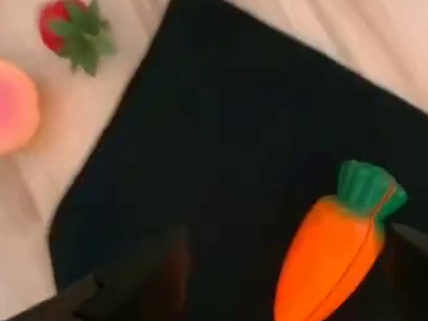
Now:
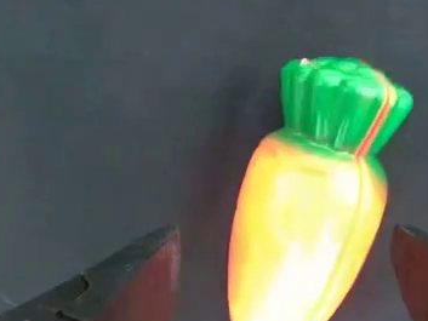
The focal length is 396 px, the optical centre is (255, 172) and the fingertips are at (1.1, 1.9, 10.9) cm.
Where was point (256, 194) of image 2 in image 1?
[308, 229]
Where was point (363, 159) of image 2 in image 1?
[373, 217]
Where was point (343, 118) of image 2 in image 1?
[367, 193]
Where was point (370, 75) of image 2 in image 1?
[385, 175]
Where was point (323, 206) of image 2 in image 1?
[346, 239]
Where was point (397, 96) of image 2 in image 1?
[397, 188]
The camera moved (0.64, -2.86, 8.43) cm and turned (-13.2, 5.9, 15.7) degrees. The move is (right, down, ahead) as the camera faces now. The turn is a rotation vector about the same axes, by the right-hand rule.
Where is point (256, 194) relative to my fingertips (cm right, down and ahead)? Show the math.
In image 1: (308, 229)
Lens distortion: small
Without the rotation = (308, 229) rotated by (13.2, -5.9, -15.7) degrees = (268, 128)
Shift in y = 128 - 194 = -66 px
Pixels from centre = 128 - 172 = -44 px
Depth = (focal length × move down - pixels from centre × move ahead) / shift = (396 × (-2.86) - (-44) × 8.43) / (-66) = (-1132.56 - (-370.92)) / (-66) = -761.64 / (-66) = 11.5 cm
Right of the camera = (x - centre x) × depth / focal length = (256 - 255) × 11.5 / 396 = 0.0 cm
Down from the camera = (y - centre y) × depth / focal length = (194 - 172) × 11.5 / 396 = 0.6 cm
Offset = (right, down, depth) - fingertips = (0.0, 0.6, 11.5) - (1.1, 1.9, 10.9) = (-1.1, -1.3, 0.6) cm
Is that point where the fingertips would close? maybe
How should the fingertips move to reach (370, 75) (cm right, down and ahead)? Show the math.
In image 1: (385, 175)
Lens distortion: small
Without the rotation = (385, 175) rotated by (13.2, -5.9, -15.7) degrees = (329, 54)
Shift in x = 329 - 370 = -41 px
Pixels from centre = 329 - 255 = 74 px
Depth = (focal length × move right - pixels from centre × move ahead) / shift = (396 × 0.64 - 74 × 8.43) / (-41) = (253.44 - 623.82) / (-41) = -370.38 / (-41) = 9.0 cm
Right of the camera = (x - centre x) × depth / focal length = (370 - 255) × 9.0 / 396 = 2.6 cm
Down from the camera = (y - centre y) × depth / focal length = (75 - 172) × 9.0 / 396 = -2.2 cm
Offset = (right, down, depth) - fingertips = (2.6, -2.2, 9.0) - (1.1, 1.9, 10.9) = (1.5, -4.1, -1.9) cm
Is that point where the fingertips would close? no
